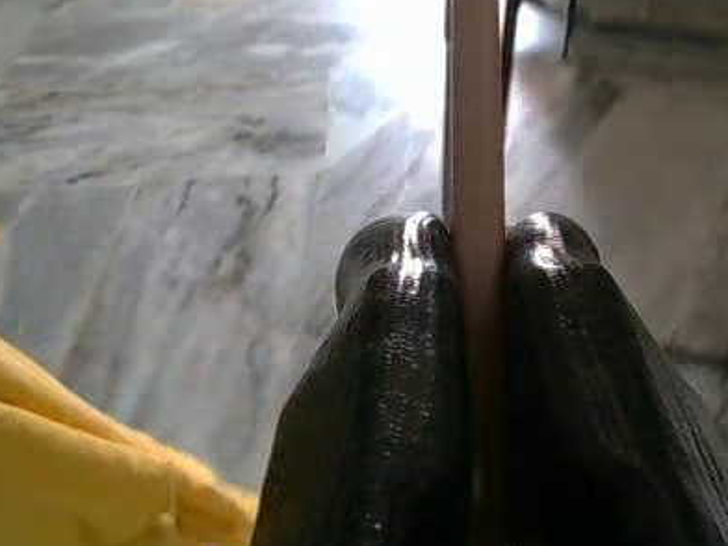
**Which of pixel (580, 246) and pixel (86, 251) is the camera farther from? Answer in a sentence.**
Pixel (86, 251) is farther.

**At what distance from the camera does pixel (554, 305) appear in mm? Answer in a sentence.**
It's about 71mm away.

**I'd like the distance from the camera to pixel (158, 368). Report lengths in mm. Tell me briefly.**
Somewhere near 1029mm.

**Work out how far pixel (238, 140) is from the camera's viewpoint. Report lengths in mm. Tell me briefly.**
Depth: 1334mm.

